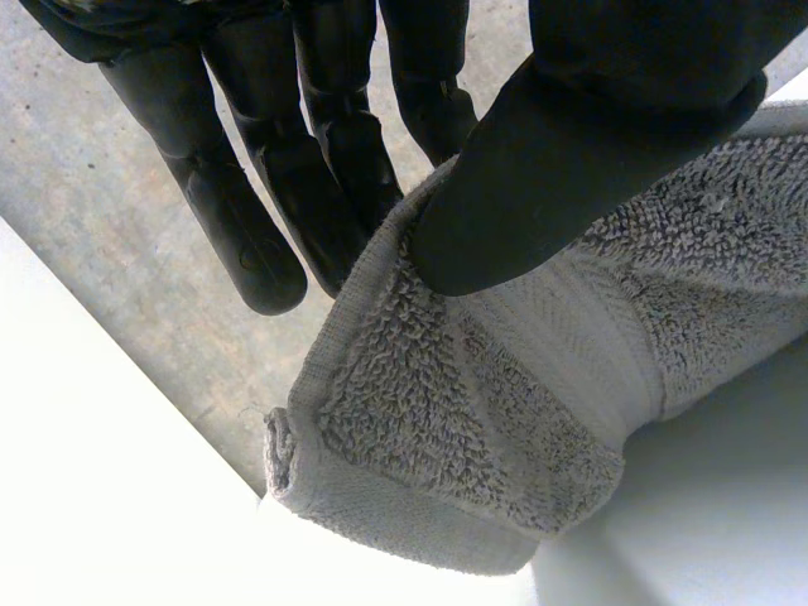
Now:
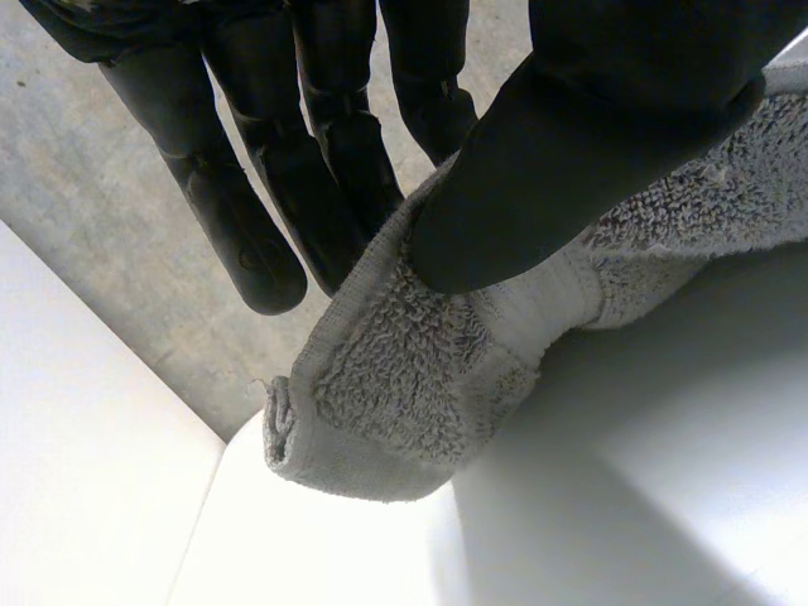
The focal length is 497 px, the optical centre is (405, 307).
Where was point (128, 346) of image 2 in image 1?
[171, 403]
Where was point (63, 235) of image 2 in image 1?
[118, 300]
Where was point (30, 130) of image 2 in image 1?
[96, 206]
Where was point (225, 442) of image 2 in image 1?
[259, 497]
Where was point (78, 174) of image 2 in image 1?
[135, 245]
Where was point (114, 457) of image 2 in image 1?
[164, 516]
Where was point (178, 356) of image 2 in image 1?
[218, 413]
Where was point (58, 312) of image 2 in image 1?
[113, 373]
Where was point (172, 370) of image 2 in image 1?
[211, 426]
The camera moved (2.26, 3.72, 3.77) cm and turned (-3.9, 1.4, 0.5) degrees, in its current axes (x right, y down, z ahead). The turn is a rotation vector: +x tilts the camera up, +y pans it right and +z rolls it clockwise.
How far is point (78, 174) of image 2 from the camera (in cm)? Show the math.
In image 1: (135, 245)
Lens distortion: small
Without the rotation = (135, 245) rotated by (3.9, -1.4, -0.5) degrees = (115, 212)
Parallax in y = 212 − 174 = 38 px
Pixels from centre = 212 − 307 = -95 px
Depth = (focal length × move down − pixels from centre × move ahead) / parallax = (497 × 3.72 − (-95) × 3.77) / 38 = (1848.84 − (-358.15)) / 38 = 2206.99 / 38 = 58.1 cm
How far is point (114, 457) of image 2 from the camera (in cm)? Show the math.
In image 1: (164, 516)
Lens distortion: small
Without the rotation = (164, 516) rotated by (3.9, -1.4, -0.5) degrees = (157, 482)
Parallax in x = 157 − 114 = 43 px
Pixels from centre = 157 − 405 = -248 px
Depth = (focal length × move right − pixels from centre × move ahead) / parallax = (497 × 2.26 − (-248) × 3.77) / 43 = (1123.22 − (-934.96)) / 43 = 2058.18 / 43 = 47.9 cm
